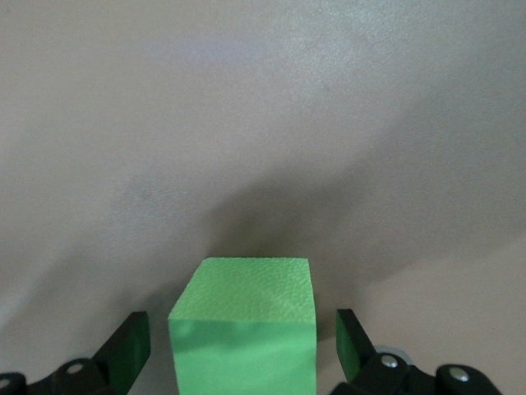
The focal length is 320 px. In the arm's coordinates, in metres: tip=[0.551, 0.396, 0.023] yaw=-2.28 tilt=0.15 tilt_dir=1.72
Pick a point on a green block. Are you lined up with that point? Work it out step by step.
Green block: pixel (242, 321)
Spot straight below the gripper: (244, 314)
Gap right in the image: about 0.005 m
Gap up in the image: about 0.020 m (measured parallel to the ground, though from here the point appears below the landing spot)
Image right, in the arm's axes = (cos(yaw), sin(yaw)) = (cos(-2.28), sin(-2.28)) = (-0.651, -0.759)
Image up, in the arm's axes = (-sin(yaw), cos(yaw)) = (0.759, -0.651)
Move = gap right * image right + gap up * image up = 0.005 * (-0.651, -0.759) + 0.020 * (0.759, -0.651) = (0.012, -0.017) m
Target = tip + move = (0.551, 0.396) + (0.012, -0.017) = (0.563, 0.379) m
Distance to move = sqrt(0.012^2 + (-0.017)^2) = 0.021 m
Lined up (within 0.02 m)? 0.021 >= 0.02, so no
